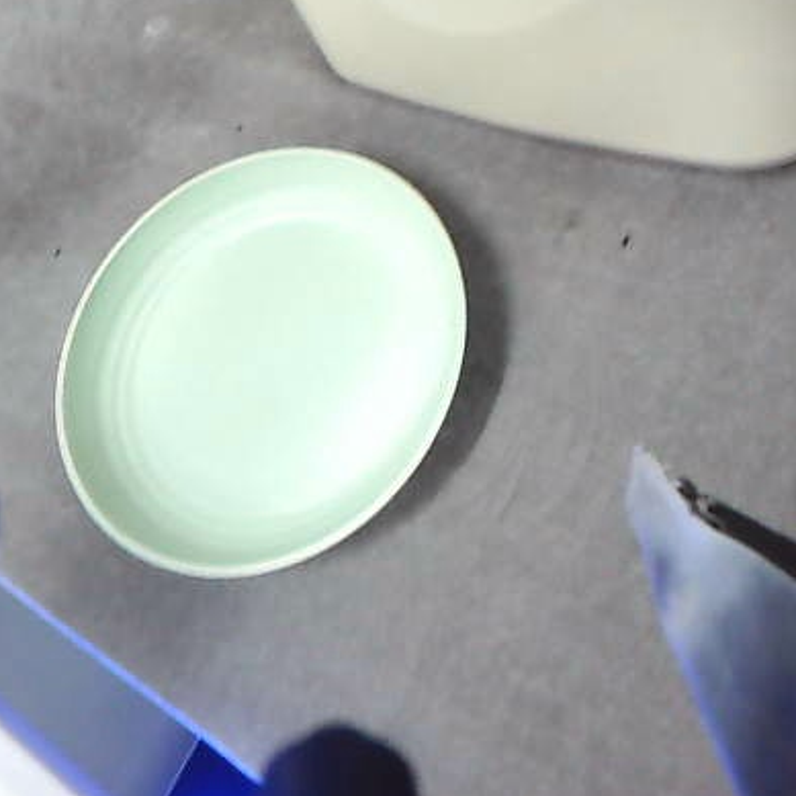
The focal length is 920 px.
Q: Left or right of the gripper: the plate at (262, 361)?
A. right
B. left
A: B
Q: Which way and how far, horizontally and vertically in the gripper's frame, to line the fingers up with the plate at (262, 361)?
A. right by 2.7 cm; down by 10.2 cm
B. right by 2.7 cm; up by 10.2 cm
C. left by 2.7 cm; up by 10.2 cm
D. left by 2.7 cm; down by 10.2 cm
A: D
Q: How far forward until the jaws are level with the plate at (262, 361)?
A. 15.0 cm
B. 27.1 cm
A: B
